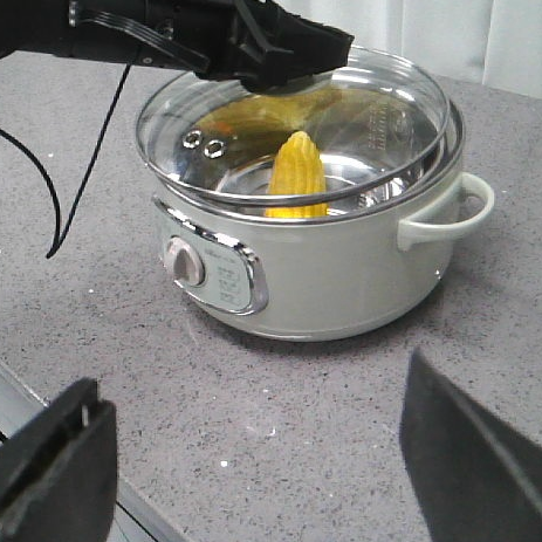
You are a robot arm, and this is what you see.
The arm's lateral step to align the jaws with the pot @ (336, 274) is 6 cm right.
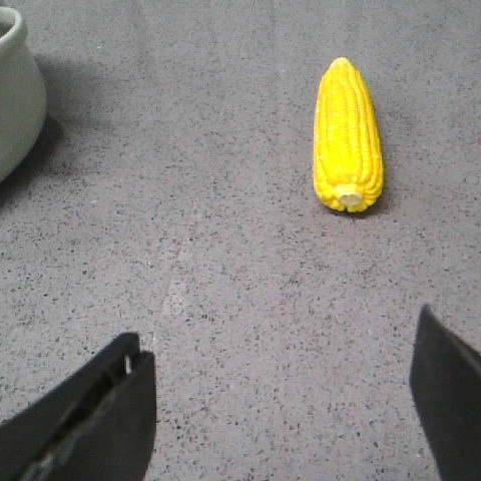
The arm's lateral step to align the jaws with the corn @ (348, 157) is 5 cm right.
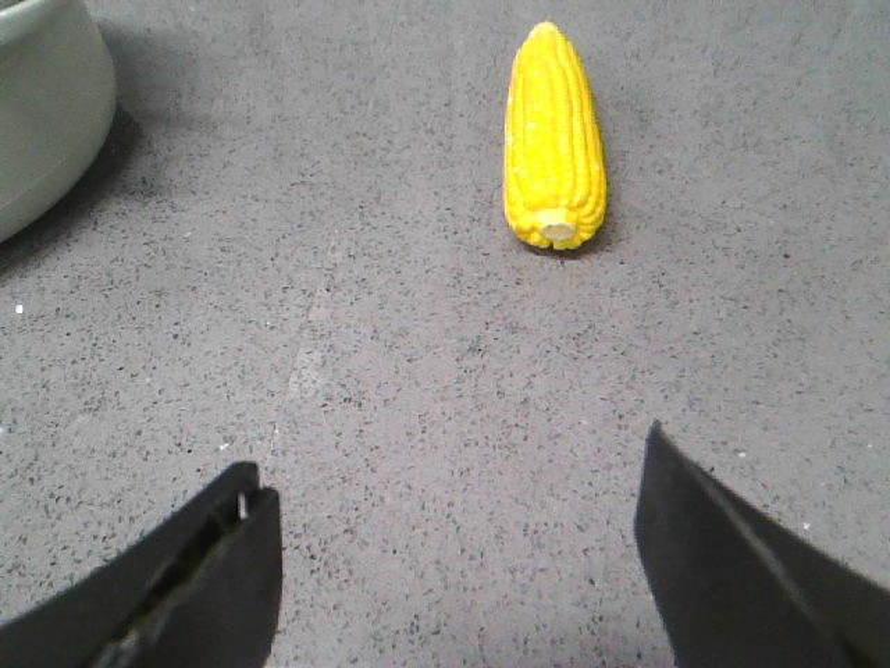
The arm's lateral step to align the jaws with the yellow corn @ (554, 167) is 5 cm right.
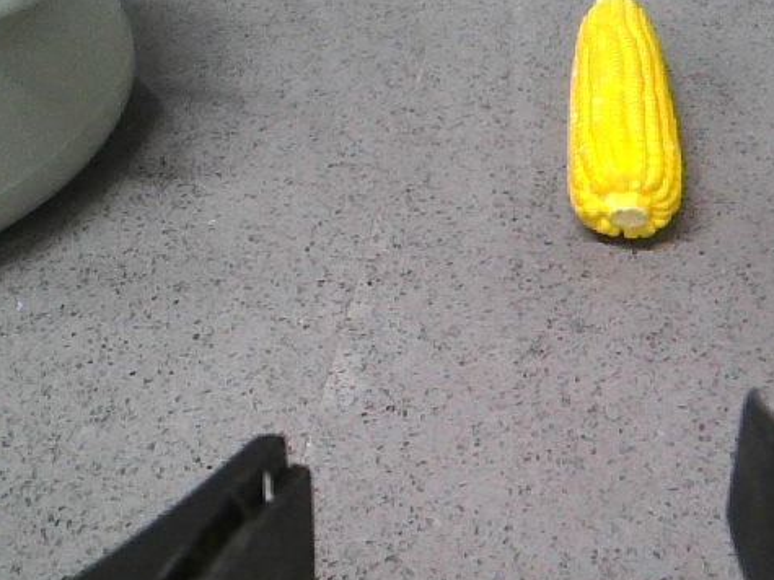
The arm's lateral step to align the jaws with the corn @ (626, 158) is 5 cm right.
